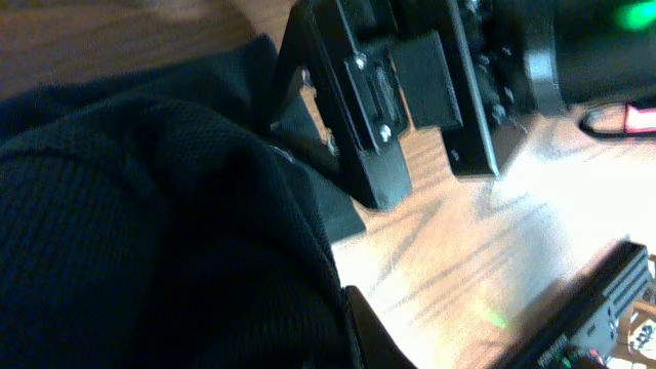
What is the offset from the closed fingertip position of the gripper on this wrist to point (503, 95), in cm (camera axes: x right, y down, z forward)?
(5.4, -6.1, 0.7)

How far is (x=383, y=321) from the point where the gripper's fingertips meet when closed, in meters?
0.175

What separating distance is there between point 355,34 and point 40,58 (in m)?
0.142

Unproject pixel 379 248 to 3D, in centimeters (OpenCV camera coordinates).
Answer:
(3.5, 4.5, 24.0)

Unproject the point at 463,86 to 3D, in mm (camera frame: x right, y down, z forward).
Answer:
(35, -26, 87)

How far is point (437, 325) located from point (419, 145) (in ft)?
0.504

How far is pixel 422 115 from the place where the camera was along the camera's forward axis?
0.097m

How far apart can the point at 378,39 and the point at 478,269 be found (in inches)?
10.26

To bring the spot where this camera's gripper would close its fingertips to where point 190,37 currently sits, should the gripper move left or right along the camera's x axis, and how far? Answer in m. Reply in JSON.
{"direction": "left", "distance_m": 0.070}

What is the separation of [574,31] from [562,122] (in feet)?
0.961

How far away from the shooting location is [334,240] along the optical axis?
218mm

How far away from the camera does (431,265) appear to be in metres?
0.266

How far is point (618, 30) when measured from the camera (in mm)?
79

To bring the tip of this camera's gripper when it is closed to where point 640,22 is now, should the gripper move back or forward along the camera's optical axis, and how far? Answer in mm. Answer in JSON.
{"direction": "back", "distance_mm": 19}

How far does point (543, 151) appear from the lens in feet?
1.036

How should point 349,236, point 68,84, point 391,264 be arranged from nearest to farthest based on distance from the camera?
1. point 68,84
2. point 349,236
3. point 391,264

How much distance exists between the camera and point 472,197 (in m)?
0.278

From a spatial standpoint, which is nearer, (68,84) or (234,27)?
(68,84)

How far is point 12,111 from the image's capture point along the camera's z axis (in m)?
0.139

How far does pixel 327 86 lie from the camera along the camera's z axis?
0.092 meters

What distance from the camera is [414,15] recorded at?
8.6 cm

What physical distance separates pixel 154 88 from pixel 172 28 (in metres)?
0.031

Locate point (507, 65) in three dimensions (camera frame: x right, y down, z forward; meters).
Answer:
(0.051, -0.035, 0.096)

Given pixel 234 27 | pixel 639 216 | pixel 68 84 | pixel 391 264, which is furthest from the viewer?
pixel 639 216

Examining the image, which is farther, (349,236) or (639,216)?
(639,216)

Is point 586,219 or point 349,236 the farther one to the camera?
point 586,219
